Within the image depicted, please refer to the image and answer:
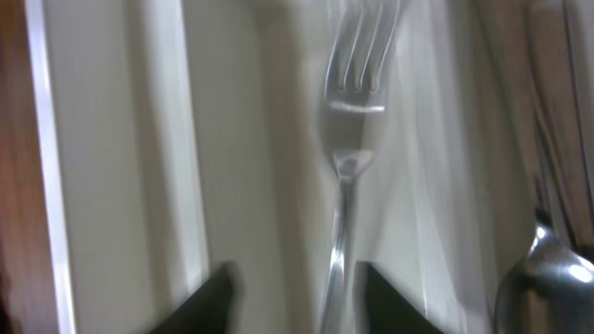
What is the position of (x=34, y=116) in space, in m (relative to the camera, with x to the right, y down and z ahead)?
(-0.238, -0.045, 0.273)

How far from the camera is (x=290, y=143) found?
16.5 cm

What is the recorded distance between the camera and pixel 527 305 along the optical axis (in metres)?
0.123

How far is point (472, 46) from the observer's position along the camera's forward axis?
0.127 meters

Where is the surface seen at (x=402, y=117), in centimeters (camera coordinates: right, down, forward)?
(5.1, -2.3, 14.3)

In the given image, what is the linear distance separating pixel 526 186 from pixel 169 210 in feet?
0.661

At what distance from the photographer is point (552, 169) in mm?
119

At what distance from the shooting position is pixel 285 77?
0.166 metres

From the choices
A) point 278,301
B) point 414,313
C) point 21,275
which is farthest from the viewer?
point 21,275

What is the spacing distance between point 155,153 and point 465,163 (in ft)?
0.614

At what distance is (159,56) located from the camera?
20.7 centimetres

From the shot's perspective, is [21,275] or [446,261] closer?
[446,261]

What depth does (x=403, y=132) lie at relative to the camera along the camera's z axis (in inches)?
5.61

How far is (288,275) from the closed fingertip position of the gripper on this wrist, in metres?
0.071

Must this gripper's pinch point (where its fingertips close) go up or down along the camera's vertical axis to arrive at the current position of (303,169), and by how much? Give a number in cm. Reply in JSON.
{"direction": "up", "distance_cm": 3.3}

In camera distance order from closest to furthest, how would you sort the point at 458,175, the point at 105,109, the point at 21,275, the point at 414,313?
the point at 414,313, the point at 458,175, the point at 105,109, the point at 21,275

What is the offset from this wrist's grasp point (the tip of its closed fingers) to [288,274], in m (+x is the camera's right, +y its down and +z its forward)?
(-0.003, 0.023, 0.066)

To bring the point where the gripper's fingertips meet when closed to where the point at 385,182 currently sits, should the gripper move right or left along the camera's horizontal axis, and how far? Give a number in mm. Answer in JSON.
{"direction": "right", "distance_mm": 45}

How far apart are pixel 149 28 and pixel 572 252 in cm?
26.4

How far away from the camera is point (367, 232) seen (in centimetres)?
15.1

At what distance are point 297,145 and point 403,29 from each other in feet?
0.250

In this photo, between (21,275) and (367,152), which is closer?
(367,152)

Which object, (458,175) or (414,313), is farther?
(458,175)

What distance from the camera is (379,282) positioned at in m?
0.076

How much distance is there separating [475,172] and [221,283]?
11.4 cm

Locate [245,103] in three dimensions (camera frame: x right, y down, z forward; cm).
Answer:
(-2.6, -3.3, 16.1)

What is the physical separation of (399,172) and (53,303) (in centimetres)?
31.7
